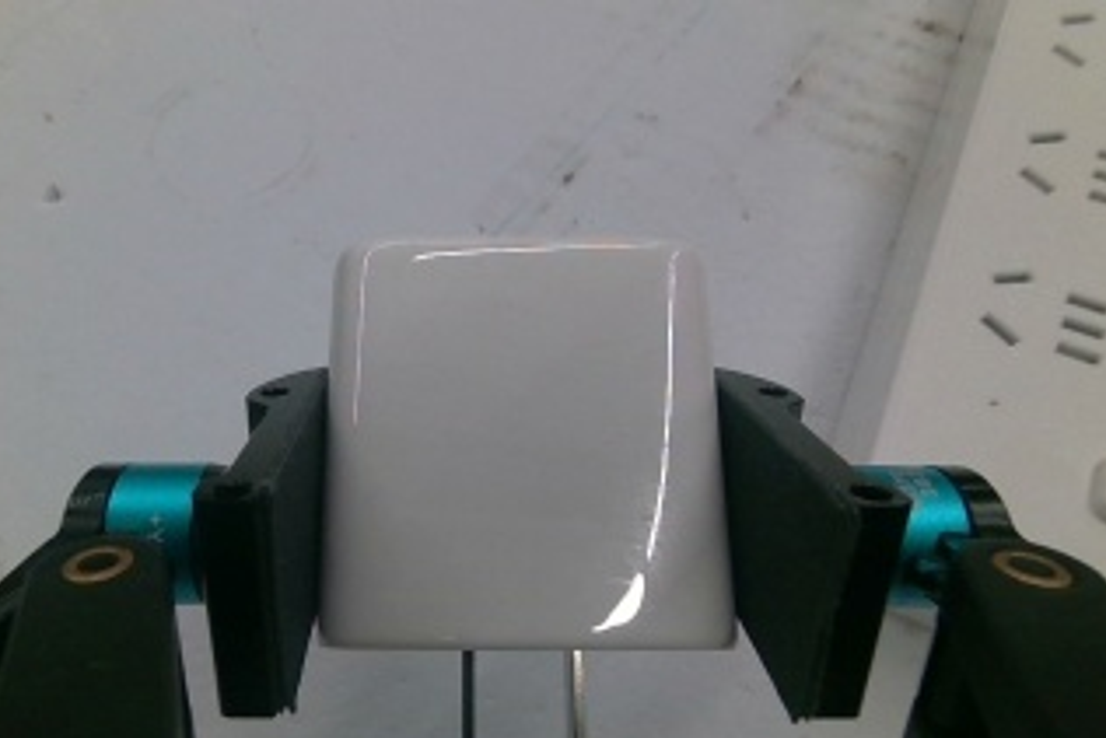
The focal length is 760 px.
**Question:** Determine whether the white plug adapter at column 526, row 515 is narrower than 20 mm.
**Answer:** No

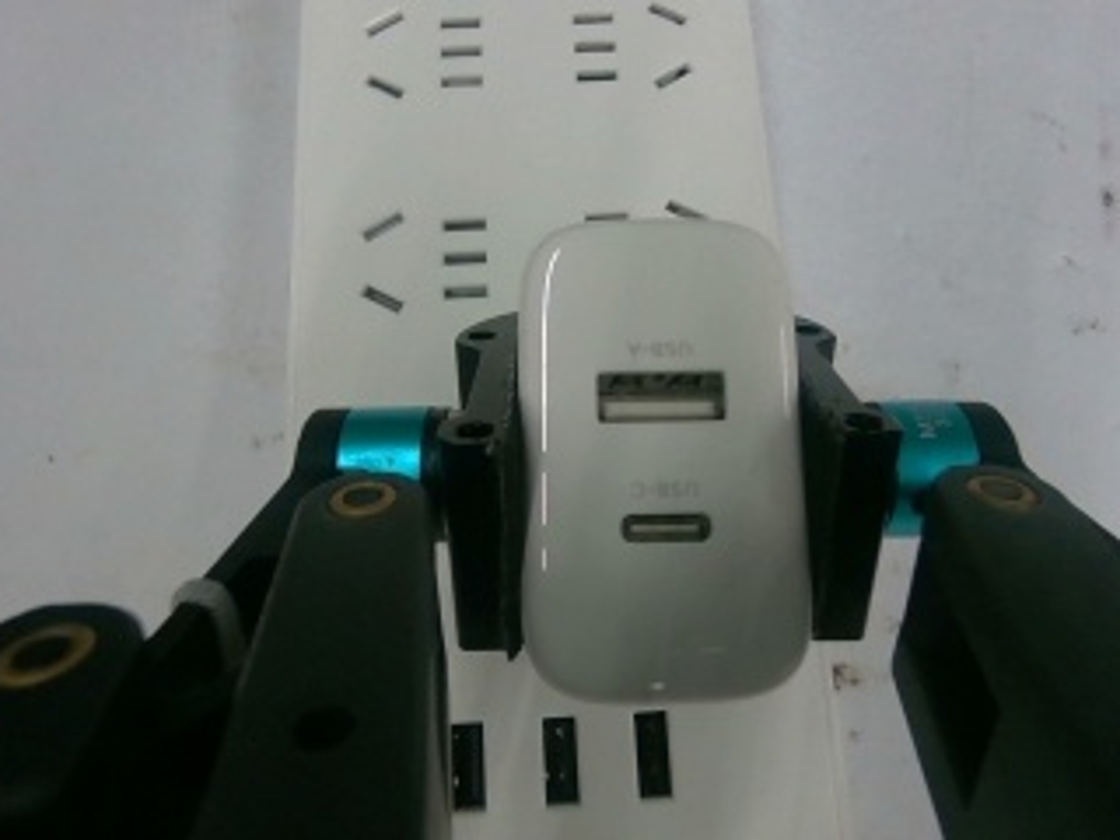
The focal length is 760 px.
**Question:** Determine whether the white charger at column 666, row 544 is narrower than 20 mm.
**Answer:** No

